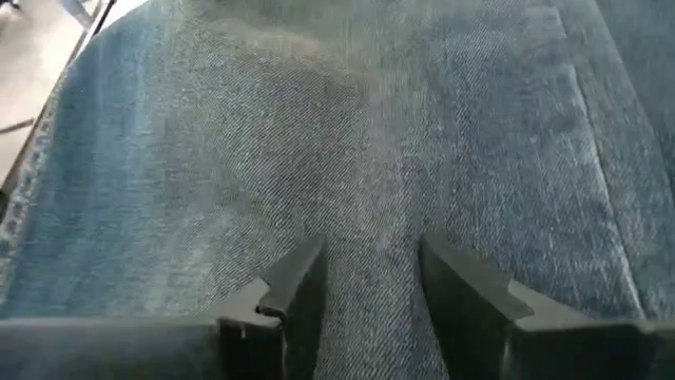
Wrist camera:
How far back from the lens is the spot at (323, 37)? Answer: ~0.159 meters
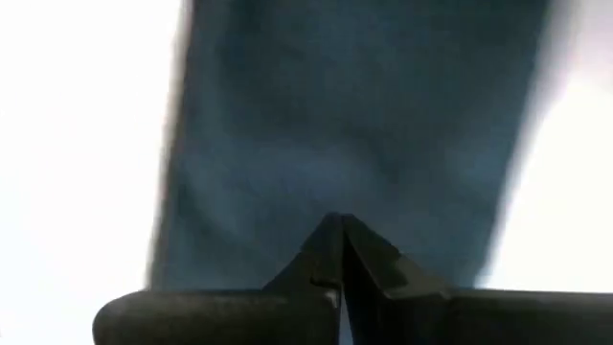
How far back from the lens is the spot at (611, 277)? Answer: ~0.170 meters
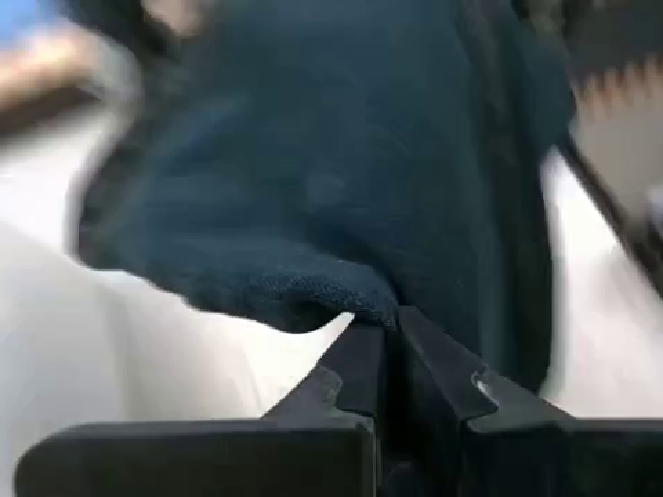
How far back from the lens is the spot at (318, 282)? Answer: ~0.105 meters
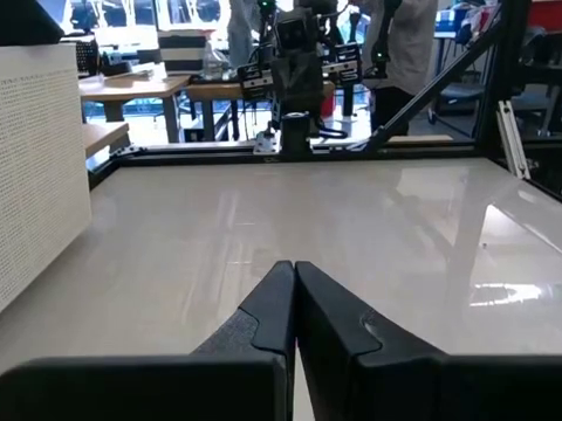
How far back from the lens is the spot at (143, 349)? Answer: ~0.317 meters
